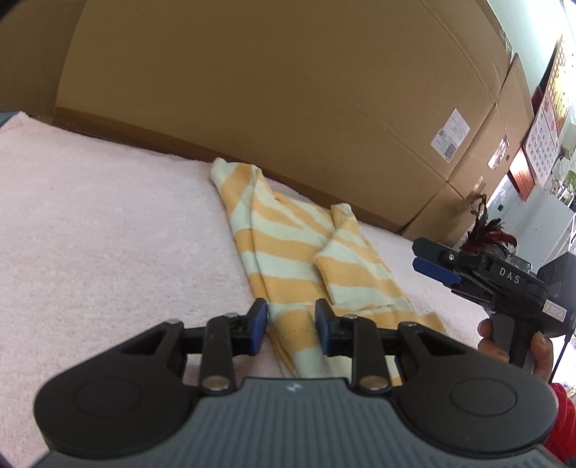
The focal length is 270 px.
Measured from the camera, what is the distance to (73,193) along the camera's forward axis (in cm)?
15.9

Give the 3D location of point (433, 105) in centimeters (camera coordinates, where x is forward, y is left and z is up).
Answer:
(36.1, -22.5, 22.2)

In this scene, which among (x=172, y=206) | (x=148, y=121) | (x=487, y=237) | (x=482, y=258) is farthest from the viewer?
(x=487, y=237)

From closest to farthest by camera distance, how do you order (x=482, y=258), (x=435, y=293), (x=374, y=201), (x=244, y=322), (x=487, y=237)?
(x=244, y=322) → (x=482, y=258) → (x=435, y=293) → (x=374, y=201) → (x=487, y=237)

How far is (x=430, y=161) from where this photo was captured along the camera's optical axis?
17.31 inches

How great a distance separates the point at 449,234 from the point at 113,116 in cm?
76.6

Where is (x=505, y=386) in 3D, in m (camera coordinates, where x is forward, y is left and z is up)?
(0.046, -0.054, -0.038)

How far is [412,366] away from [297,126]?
325 millimetres

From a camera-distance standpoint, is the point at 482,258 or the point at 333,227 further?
the point at 333,227

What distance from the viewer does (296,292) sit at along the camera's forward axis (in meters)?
0.19

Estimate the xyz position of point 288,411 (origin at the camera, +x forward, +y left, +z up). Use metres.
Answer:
(0.050, 0.002, -0.038)

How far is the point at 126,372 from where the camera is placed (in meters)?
0.06

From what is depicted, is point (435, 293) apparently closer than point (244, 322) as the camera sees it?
No

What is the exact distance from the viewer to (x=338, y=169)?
401mm

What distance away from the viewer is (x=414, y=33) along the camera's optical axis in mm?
272

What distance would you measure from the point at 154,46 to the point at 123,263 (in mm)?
239

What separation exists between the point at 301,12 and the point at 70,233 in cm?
31.8

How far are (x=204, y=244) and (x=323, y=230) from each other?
0.517 ft

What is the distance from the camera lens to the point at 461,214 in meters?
0.61

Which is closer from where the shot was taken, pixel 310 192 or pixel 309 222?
pixel 309 222

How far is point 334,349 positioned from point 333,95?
318 mm

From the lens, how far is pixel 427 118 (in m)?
0.38

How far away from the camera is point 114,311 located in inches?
4.61
